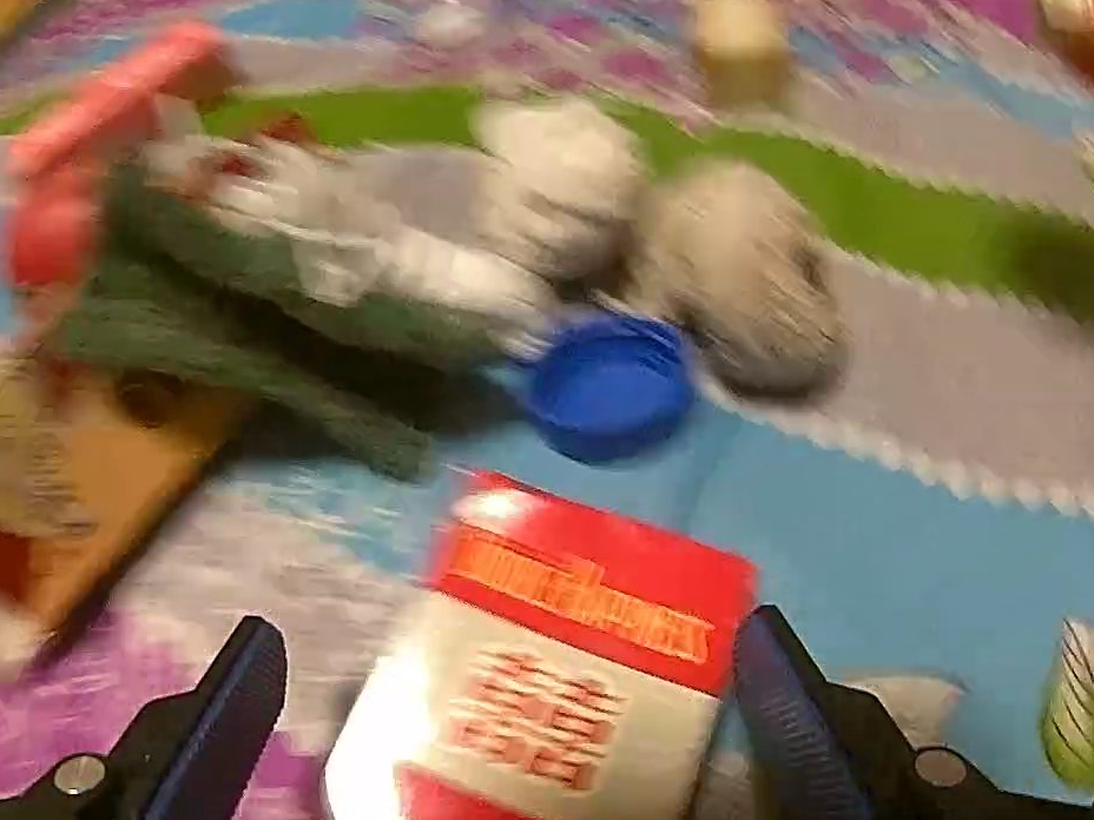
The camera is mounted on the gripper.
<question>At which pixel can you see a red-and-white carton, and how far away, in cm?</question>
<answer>(540, 751), 10.4 centimetres</answer>
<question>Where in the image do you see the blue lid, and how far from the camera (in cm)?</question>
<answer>(605, 385), 15.9 centimetres</answer>
